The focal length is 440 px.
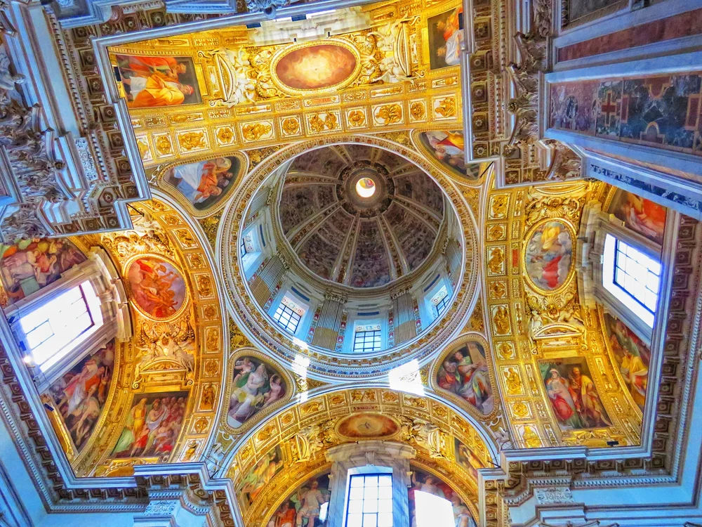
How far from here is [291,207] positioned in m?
22.7

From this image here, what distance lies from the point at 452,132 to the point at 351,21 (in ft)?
13.4

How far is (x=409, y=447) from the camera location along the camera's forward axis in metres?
16.2

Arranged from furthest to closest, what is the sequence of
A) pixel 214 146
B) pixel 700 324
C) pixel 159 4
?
pixel 214 146, pixel 700 324, pixel 159 4

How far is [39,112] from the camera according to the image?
28.0 ft

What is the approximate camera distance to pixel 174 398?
15.1m

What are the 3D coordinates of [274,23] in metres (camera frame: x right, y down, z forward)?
(-1.83, -5.70, 10.42)

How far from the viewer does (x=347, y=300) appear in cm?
2106

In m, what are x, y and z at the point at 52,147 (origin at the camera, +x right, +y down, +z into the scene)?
(-5.89, -2.29, 8.65)

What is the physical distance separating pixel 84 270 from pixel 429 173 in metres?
11.8

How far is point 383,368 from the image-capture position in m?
15.6

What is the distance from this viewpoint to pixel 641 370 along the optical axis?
40.1ft

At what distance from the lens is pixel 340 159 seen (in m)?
24.2

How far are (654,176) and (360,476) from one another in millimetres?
14376

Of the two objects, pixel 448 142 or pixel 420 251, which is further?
pixel 420 251

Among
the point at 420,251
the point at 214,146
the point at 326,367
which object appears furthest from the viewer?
the point at 420,251

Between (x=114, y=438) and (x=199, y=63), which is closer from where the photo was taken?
(x=199, y=63)

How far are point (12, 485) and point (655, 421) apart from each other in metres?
15.9

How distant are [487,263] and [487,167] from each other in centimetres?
324

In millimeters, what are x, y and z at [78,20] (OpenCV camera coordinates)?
(-4844, -4307, 7789)

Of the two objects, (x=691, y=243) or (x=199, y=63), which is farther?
(x=199, y=63)

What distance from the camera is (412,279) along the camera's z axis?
21.3 meters

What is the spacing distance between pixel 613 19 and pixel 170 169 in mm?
11520
